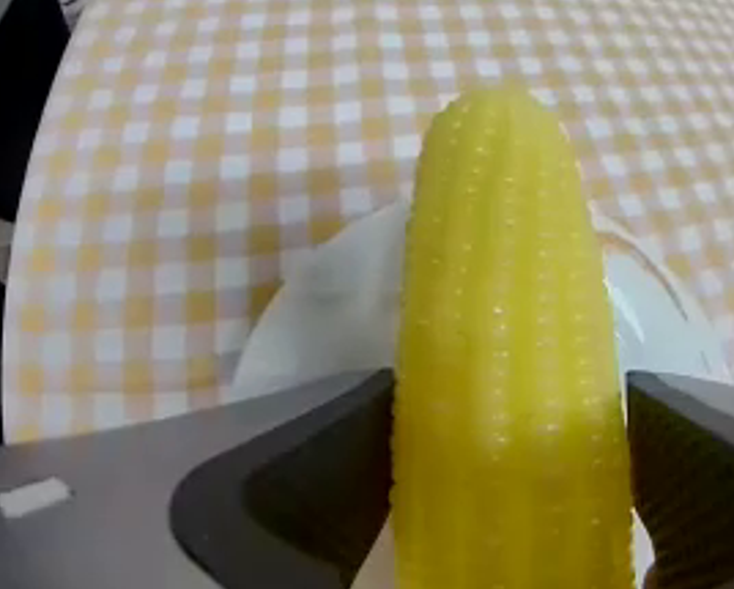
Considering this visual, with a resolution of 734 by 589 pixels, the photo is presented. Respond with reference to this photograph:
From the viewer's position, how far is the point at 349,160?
149 mm

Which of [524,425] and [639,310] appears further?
[639,310]

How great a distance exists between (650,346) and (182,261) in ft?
0.51

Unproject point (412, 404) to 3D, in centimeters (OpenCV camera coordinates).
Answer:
(0.9, 2.5, 9.7)

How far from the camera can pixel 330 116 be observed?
0.15 metres

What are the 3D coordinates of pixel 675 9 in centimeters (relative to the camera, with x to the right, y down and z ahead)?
(18.8, -17.6, 16.8)

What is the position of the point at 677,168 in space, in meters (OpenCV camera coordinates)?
(0.135, -0.049, 0.141)

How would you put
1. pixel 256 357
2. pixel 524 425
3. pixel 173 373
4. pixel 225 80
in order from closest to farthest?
pixel 524 425, pixel 256 357, pixel 173 373, pixel 225 80

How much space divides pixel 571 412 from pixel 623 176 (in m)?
0.11

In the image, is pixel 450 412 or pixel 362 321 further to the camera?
pixel 362 321

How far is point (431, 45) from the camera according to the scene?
162mm

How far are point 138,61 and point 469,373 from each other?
0.610 ft

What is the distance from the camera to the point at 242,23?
0.555ft

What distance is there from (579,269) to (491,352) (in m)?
0.03

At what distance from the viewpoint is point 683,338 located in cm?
11.5

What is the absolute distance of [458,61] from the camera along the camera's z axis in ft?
0.52

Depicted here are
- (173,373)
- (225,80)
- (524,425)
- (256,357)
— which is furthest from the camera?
(225,80)

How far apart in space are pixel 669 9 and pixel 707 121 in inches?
3.87

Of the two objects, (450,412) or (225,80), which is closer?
(450,412)

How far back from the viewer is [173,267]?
14.3 centimetres

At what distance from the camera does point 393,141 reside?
15.0cm

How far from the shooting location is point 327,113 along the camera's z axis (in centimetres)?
15.5

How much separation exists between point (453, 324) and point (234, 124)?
11.9cm
